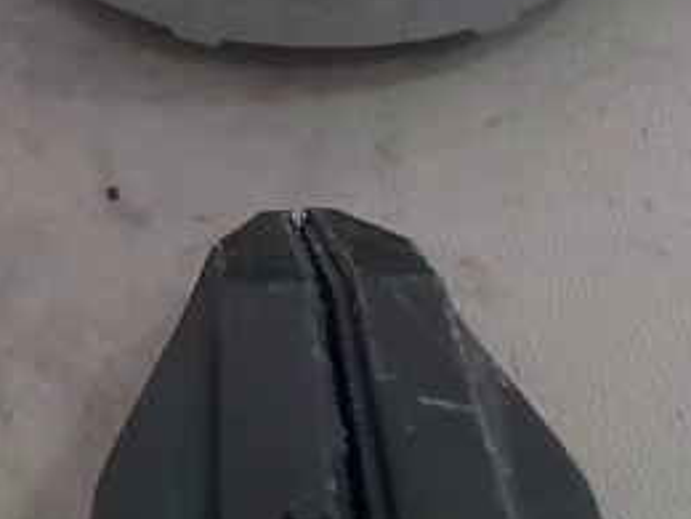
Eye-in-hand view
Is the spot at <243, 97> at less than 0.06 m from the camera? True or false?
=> False.
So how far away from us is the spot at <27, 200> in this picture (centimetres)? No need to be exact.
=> 10 cm.
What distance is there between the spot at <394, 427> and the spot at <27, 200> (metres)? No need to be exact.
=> 0.05 m.
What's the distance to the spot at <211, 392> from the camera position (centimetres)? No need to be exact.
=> 7 cm.
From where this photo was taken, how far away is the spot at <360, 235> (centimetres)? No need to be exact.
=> 9 cm.
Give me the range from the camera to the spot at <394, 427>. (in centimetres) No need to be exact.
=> 7 cm.
